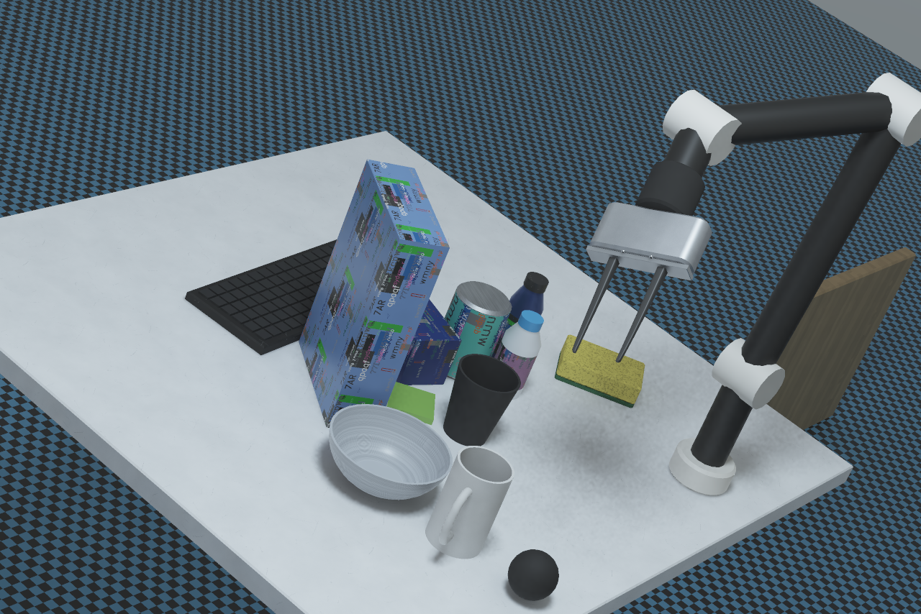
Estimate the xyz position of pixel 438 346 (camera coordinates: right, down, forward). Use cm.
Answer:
(-2.7, 4.9, 276.7)

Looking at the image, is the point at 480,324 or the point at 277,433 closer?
the point at 277,433

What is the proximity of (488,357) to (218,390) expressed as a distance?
333mm

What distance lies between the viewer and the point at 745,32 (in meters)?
6.940

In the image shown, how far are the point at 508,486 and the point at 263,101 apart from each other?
3016 mm

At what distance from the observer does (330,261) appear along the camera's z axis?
2715 millimetres

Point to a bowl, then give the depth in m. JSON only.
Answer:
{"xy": [388, 451], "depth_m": 2.623}

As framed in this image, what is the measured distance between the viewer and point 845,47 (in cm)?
714.3

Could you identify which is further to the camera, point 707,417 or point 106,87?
point 106,87

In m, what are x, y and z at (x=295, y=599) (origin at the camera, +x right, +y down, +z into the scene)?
(-0.173, 0.307, 2.348)

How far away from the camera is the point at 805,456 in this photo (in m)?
2.978

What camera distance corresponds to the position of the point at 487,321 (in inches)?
109.70

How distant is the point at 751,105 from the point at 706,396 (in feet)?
1.930

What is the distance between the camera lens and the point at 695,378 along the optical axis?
3056 millimetres

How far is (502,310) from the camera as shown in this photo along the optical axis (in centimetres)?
279.3

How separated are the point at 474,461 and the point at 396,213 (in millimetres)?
297

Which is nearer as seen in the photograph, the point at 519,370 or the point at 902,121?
the point at 902,121

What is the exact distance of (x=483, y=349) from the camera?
281.2 cm

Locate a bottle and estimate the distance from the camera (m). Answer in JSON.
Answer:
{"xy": [522, 345], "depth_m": 2.798}
